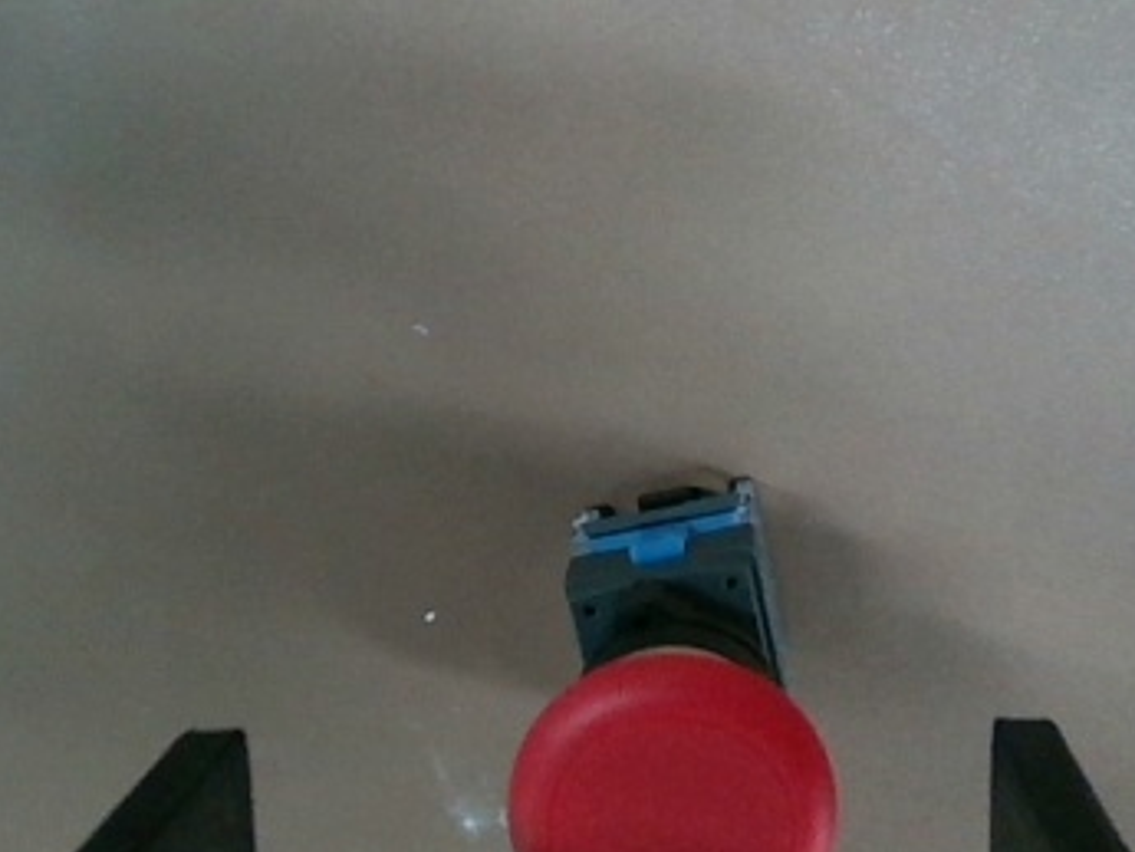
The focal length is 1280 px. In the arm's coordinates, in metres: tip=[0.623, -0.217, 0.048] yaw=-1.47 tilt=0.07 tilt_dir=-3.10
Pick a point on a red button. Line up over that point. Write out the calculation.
Red button: pixel (672, 814)
Spot straight below the gripper: (627, 756)
Error right in the image ≈ 0.006 m
Error up in the image ≈ -0.005 m
Image right, in the arm's axes = (cos(yaw), sin(yaw)) = (cos(-1.47), sin(-1.47)) = (0.101, -0.995)
Image up, in the arm's axes = (-sin(yaw), cos(yaw)) = (0.995, 0.101)
Move = error right × image right + error up × image up = 0.006 × (0.101, -0.995) + (-0.005) × (0.995, 0.101) = (-0.004, -0.006) m
Goal = tip + move = (0.623, -0.217) + (-0.004, -0.006) = (0.619, -0.223) m
Distance to move = √((-0.004)² + (-0.006)²) = 0.007 m
Lined up already (within 0.02 m)? 0.007 < 0.02, so yes
